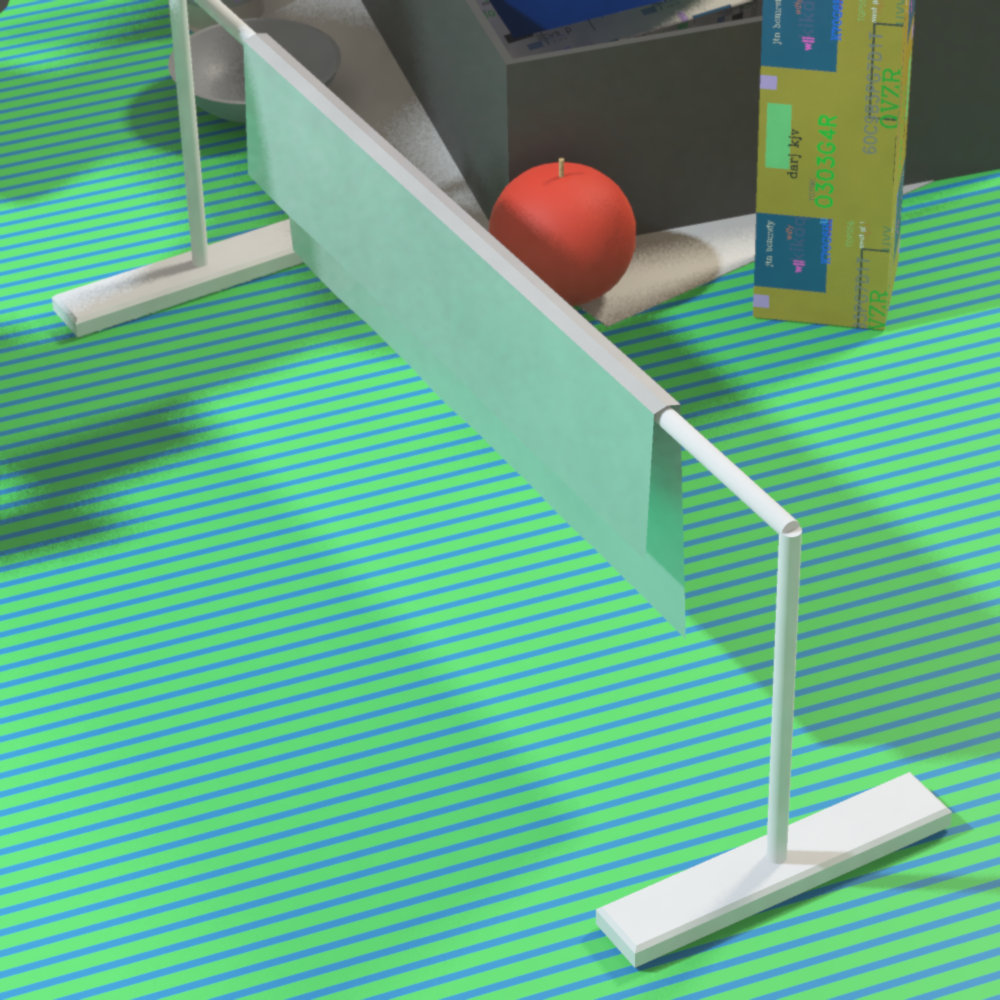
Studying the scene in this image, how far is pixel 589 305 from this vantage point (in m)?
1.738

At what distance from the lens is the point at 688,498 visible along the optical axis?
1604 millimetres

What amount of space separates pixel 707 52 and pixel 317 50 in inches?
11.18

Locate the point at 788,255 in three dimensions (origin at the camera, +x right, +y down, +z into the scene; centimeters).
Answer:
(14.8, -12.6, 169.8)

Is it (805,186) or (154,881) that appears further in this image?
(805,186)

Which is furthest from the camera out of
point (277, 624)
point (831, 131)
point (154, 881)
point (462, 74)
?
point (462, 74)

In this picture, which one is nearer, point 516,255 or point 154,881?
point 154,881

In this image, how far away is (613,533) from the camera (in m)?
1.447

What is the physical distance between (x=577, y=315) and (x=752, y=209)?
1.416 ft

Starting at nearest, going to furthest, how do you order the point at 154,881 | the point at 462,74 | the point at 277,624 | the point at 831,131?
the point at 154,881
the point at 277,624
the point at 831,131
the point at 462,74

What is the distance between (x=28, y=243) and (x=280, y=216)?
0.452 ft

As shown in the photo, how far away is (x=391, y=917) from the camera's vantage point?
1378 millimetres

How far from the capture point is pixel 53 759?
4.795 feet

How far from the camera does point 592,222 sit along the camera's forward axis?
1693 mm

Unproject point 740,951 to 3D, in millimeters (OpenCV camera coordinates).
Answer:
(99, 185, 1359)

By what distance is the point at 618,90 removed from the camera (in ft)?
5.686

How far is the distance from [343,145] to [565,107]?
0.775 feet

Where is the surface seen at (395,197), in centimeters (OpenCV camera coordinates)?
(-4.7, -13.6, 149.0)

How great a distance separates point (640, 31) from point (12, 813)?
0.669m

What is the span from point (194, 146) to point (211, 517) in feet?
0.728

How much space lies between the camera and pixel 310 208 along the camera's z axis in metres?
1.576

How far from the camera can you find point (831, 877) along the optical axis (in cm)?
138.8
